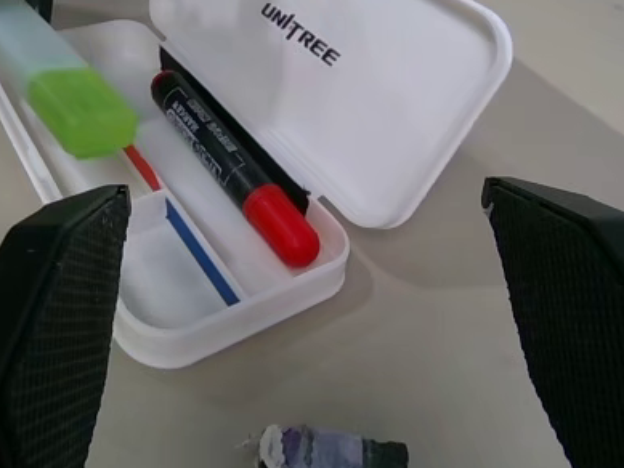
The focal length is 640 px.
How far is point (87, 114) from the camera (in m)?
0.214
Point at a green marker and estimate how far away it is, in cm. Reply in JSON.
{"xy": [84, 112], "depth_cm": 21.4}
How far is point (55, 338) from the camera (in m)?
0.068
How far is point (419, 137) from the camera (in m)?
0.196
